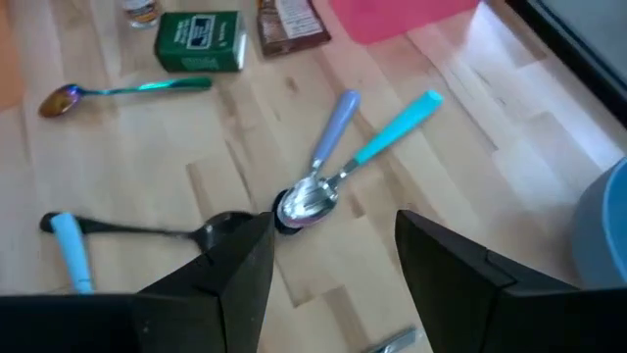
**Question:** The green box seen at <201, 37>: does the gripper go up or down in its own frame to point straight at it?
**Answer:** up

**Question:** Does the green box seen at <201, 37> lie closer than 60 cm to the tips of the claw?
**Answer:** Yep.

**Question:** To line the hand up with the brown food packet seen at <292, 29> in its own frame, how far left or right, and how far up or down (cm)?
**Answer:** left 3.5 and up 8.5

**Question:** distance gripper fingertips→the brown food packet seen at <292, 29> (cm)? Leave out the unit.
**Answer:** 31.1

